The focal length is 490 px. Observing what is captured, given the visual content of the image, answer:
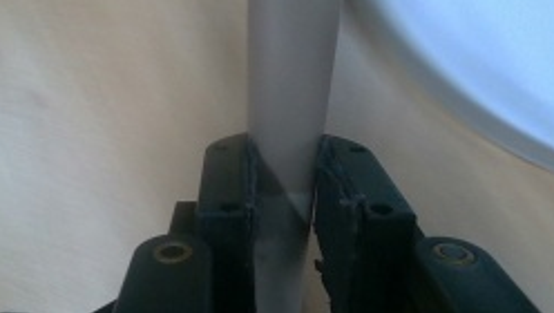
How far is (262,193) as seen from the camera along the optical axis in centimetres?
9.5

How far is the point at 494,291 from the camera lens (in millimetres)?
66

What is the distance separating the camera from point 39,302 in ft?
0.396

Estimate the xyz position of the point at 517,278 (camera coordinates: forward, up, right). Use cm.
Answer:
(13.7, -3.3, 6.5)

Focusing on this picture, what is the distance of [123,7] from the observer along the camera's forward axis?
13.9 cm

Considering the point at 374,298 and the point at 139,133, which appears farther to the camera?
the point at 139,133

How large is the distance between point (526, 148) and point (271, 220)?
8.5 centimetres

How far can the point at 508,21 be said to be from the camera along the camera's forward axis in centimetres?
14.1

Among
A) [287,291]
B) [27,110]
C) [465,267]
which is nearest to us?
[465,267]

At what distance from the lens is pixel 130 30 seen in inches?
5.43

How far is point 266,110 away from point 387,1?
68mm

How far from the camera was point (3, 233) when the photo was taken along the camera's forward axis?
0.123m

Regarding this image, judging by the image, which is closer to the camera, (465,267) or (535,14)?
(465,267)

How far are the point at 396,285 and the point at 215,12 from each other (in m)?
0.097

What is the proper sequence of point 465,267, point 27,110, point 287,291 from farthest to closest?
point 27,110, point 287,291, point 465,267

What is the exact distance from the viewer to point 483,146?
14.4cm

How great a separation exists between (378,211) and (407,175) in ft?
0.207

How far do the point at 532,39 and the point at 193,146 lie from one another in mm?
99

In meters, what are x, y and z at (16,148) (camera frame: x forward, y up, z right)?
(0.127, 0.002, -0.072)

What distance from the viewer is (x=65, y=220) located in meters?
0.125

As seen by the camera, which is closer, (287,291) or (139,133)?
(287,291)

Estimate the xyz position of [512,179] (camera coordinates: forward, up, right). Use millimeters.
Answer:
(143, -7, 66)

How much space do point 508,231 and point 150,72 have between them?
11.0 cm
